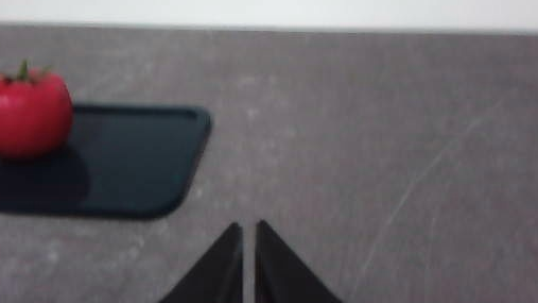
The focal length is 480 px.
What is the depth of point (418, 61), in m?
0.580
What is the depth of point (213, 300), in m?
0.084
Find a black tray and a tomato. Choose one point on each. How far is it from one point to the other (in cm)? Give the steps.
Black tray: at (127, 161), depth ≈ 39.2 cm
Tomato: at (19, 114), depth ≈ 35.7 cm
Offset in the image plane ≈ 8.1 cm
Depth offset = 39.2 - 35.7 = 3.5 cm
Total distance = sqrt(offset in the image plane^2 + depth offset^2) = sqrt(8.1^2 + 3.5^2) = 8.8 cm
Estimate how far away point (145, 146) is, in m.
0.412
